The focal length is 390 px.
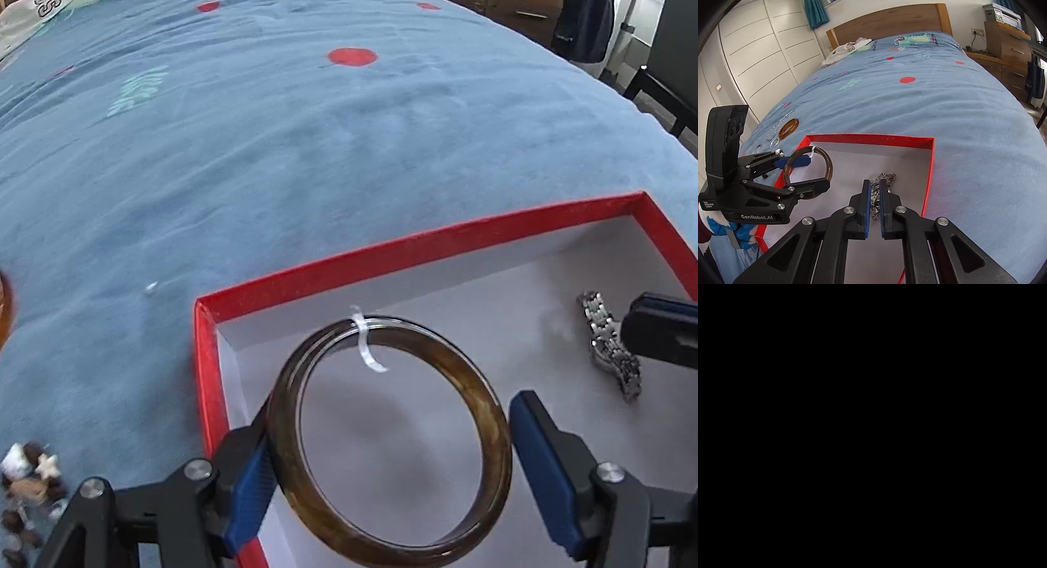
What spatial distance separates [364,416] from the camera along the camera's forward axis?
0.126 metres

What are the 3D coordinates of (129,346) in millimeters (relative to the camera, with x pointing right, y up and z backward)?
(-89, -24, -137)

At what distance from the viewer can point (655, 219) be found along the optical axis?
13.7 cm

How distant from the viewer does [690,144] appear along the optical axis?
923mm

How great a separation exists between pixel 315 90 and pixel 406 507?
0.266 m

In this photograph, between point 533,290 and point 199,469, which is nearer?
point 199,469

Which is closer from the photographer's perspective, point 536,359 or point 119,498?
point 119,498

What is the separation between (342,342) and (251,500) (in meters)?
0.053

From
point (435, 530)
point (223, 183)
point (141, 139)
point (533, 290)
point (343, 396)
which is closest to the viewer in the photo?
point (435, 530)

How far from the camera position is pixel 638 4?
0.961 meters

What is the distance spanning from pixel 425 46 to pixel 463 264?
0.306 metres

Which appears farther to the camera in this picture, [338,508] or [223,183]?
[223,183]

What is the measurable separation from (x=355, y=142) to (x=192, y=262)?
0.118 m

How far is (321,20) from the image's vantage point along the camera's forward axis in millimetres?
401

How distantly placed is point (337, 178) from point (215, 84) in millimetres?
175

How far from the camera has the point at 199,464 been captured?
0.079 meters

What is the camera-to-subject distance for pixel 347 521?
7.8 centimetres

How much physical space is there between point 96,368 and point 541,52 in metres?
0.533

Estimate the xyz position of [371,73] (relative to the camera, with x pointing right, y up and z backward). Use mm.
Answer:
(13, 172, -285)

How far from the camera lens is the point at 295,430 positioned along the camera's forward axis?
0.089 meters

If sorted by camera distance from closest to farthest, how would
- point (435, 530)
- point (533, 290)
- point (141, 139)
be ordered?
point (435, 530) < point (533, 290) < point (141, 139)

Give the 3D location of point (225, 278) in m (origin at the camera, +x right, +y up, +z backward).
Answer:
(-0.052, 0.002, -0.157)

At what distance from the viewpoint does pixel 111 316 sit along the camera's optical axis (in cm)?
14.5
